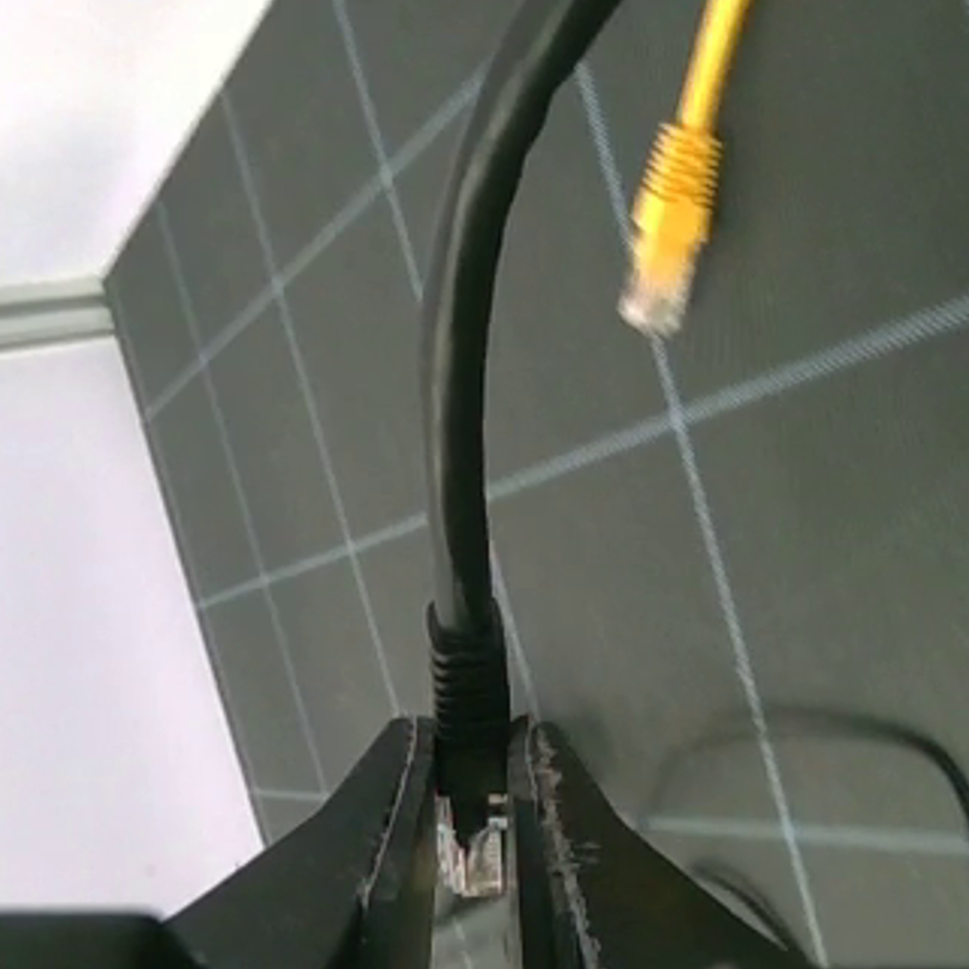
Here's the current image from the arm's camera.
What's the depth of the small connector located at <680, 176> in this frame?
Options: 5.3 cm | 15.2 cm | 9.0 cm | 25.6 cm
25.6 cm
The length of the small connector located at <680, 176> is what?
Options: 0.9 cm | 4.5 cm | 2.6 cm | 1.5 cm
4.5 cm
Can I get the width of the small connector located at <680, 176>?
1.6 cm
